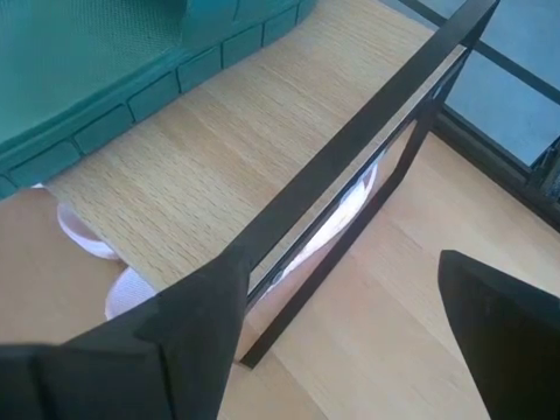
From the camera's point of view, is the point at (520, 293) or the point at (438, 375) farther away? point at (438, 375)
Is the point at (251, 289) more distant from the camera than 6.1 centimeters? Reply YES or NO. YES
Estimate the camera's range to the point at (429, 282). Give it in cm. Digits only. 29.5
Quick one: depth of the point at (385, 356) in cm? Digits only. 26.9
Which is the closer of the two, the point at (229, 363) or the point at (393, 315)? point at (229, 363)
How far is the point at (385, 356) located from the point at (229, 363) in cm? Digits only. 20.9
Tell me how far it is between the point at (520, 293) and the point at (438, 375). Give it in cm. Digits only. 22.9
